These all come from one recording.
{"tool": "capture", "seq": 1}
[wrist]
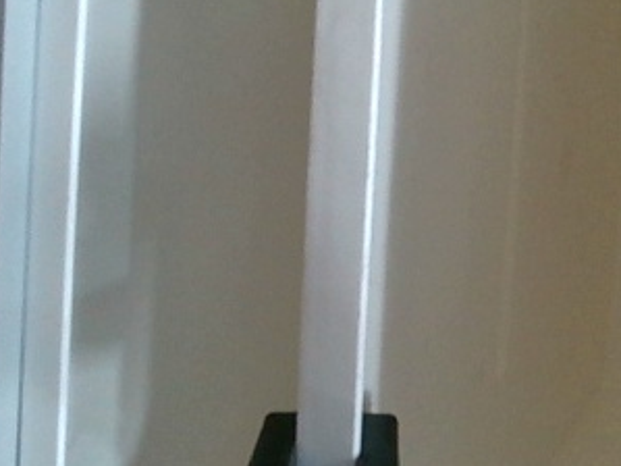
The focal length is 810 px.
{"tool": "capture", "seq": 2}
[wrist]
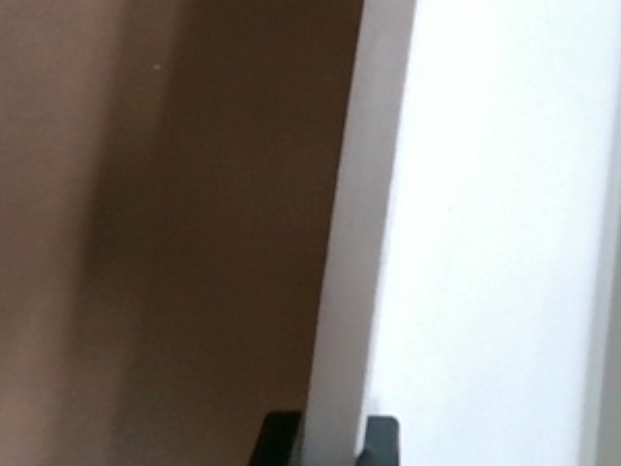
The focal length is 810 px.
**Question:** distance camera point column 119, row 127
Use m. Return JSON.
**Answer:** {"answer_m": 0.197}

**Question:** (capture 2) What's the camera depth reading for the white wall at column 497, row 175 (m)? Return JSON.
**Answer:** {"answer_m": 0.224}

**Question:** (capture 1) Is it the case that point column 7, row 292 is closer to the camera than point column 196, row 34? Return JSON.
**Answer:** {"answer": true}

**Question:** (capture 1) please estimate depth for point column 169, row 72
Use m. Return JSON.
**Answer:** {"answer_m": 0.214}

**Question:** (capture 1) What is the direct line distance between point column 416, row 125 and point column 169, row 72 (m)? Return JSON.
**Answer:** {"answer_m": 0.068}

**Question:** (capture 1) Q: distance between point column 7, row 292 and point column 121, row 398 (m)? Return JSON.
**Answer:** {"answer_m": 0.060}

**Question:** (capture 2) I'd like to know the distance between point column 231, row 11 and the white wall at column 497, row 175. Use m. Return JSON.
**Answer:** {"answer_m": 0.088}

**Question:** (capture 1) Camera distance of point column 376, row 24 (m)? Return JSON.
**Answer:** {"answer_m": 0.127}

